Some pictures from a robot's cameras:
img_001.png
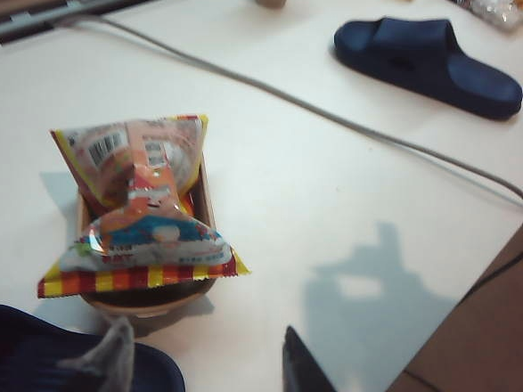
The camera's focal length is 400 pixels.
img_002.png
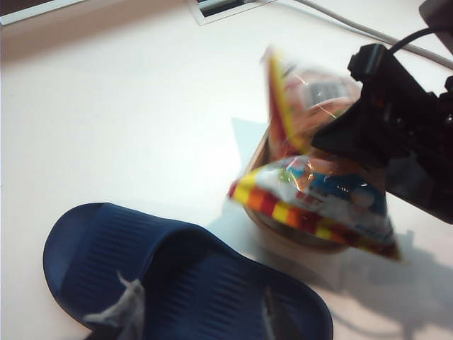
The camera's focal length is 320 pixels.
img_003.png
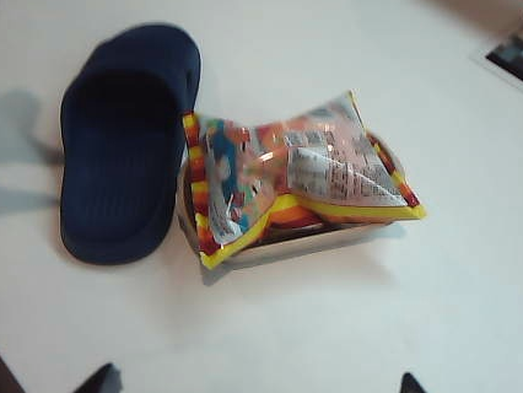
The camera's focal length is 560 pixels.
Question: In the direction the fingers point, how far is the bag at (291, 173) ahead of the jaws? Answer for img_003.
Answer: 0.288 meters

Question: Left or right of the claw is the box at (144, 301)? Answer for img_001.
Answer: Left

